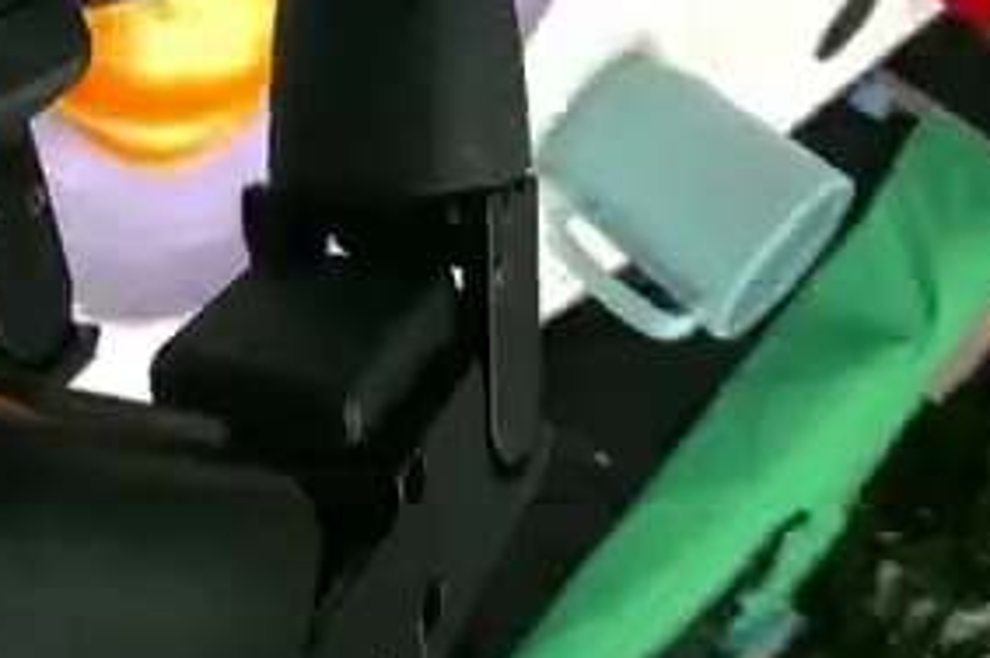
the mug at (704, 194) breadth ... 4in
